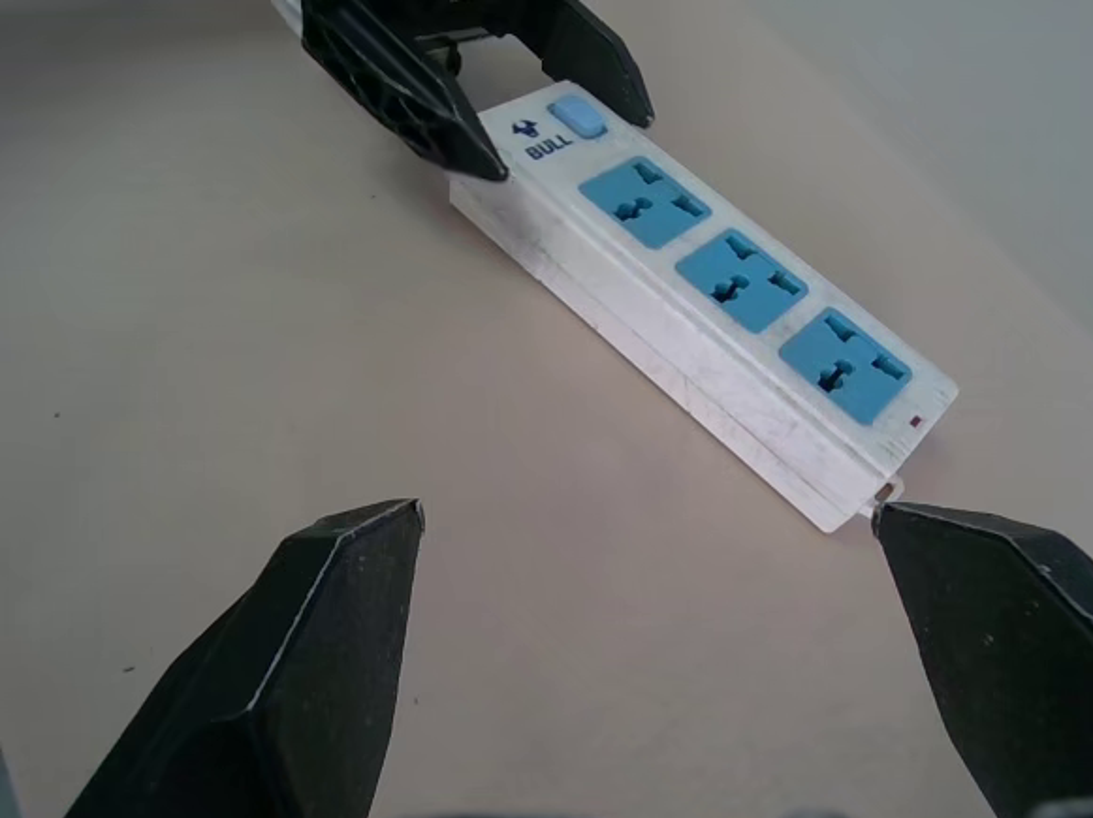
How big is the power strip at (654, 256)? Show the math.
Physical size ~ 16.7 cm
Edge pixels: (485, 111), (898, 465)
Apparent size = sqrt((898 - 485)**2 + (465 - 111)**2) = 544 px
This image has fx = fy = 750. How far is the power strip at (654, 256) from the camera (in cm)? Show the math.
Depth = focal length * physical size / apparent size = 750 * 16.7 / 544 = 23.0 cm
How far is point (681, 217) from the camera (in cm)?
23.7
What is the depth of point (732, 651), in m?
0.201
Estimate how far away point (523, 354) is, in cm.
23.8
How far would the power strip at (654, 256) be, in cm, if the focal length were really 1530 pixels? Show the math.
Depth = focal length * physical size / apparent size = 1530 * 16.7 / 544 = 47.0 cm
